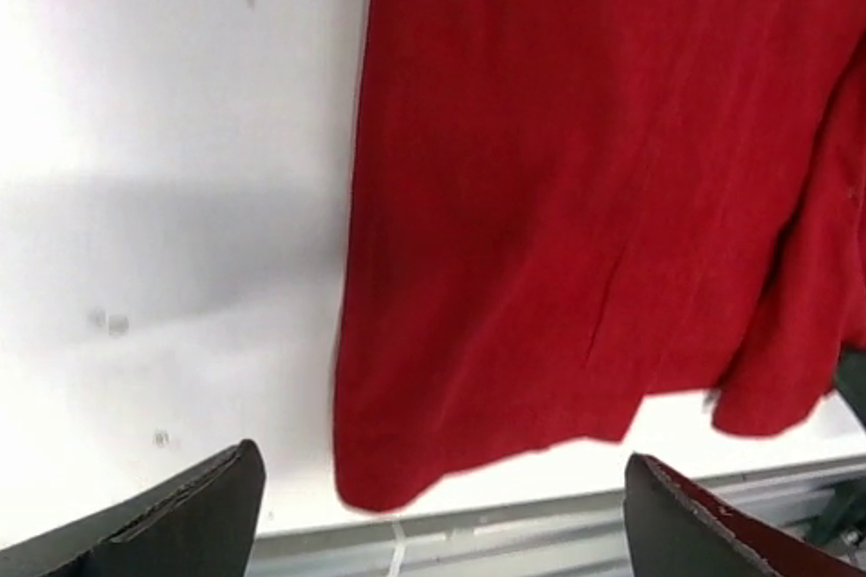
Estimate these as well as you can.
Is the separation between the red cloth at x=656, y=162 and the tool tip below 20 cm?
yep
